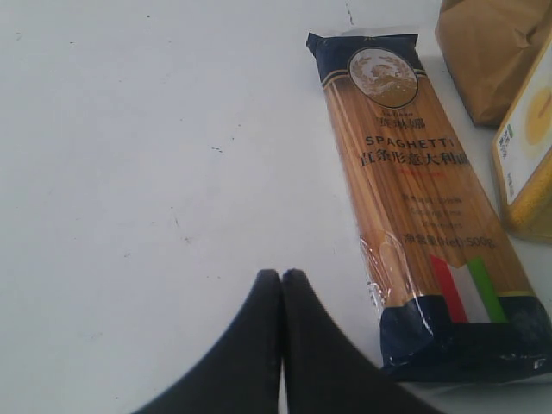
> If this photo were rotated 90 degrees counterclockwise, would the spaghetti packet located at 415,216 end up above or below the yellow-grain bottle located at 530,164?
below
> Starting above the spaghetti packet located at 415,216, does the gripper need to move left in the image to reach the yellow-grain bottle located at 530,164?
no
